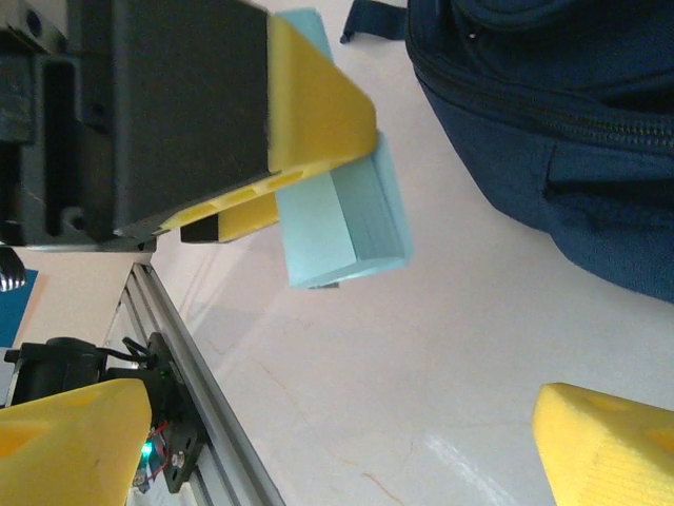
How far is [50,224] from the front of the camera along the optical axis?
0.300ft

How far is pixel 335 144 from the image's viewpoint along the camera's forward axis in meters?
0.10

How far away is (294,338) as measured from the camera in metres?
0.31

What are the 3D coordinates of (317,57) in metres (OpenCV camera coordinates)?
(-0.004, -0.046, 0.097)

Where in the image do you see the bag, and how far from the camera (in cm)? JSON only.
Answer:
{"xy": [558, 117], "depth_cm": 12.8}

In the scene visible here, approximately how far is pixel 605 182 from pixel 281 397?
0.834ft

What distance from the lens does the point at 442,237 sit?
0.768ft

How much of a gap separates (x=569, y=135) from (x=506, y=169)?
0.03 metres

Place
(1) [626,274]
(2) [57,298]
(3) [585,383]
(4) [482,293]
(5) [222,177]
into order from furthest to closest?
(2) [57,298], (4) [482,293], (3) [585,383], (1) [626,274], (5) [222,177]

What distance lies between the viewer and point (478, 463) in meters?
0.19

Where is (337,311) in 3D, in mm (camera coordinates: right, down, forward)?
(2, 40, 284)

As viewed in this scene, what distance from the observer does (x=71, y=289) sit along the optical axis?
65.8cm

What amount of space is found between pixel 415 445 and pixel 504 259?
0.346ft

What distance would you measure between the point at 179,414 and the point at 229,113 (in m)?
0.40

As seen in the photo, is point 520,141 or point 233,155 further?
point 520,141

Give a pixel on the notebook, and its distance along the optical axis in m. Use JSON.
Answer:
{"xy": [348, 221], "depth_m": 0.106}

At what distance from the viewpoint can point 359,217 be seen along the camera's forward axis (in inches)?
4.24

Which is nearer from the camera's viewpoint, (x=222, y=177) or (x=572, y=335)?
(x=222, y=177)

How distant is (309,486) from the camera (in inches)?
10.36
